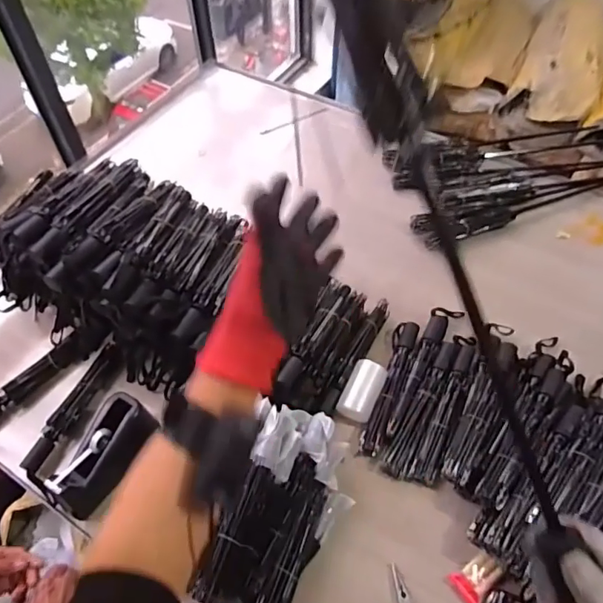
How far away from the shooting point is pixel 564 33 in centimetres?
208.4

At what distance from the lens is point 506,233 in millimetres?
1142

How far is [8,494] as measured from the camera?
0.831 meters

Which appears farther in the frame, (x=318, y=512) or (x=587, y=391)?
(x=587, y=391)

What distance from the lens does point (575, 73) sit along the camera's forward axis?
2041 millimetres

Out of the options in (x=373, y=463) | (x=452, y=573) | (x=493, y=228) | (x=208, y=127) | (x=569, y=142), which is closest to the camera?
(x=452, y=573)

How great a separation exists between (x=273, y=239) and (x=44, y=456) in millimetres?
713

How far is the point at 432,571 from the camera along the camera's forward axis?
738 millimetres

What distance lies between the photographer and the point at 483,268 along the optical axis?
1100 millimetres

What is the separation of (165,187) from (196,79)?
771 millimetres

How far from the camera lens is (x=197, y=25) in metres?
1.730

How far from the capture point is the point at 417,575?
2.389 feet

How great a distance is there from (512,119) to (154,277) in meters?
1.791

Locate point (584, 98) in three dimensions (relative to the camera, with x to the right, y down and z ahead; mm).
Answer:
(1063, -754, 2022)

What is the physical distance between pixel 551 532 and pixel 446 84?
213.6 centimetres

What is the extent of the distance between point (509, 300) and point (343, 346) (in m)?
0.381

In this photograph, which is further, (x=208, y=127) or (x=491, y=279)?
(x=208, y=127)

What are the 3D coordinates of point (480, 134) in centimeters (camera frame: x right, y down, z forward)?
(73.8, -68.0, 218.6)

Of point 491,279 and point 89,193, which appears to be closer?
point 89,193

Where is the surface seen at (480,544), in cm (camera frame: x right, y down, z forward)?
(27.1, 36.9, 72.9)

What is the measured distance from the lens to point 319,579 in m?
0.731

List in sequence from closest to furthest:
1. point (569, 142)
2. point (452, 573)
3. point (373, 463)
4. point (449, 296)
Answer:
1. point (452, 573)
2. point (373, 463)
3. point (449, 296)
4. point (569, 142)

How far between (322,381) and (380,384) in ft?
0.345
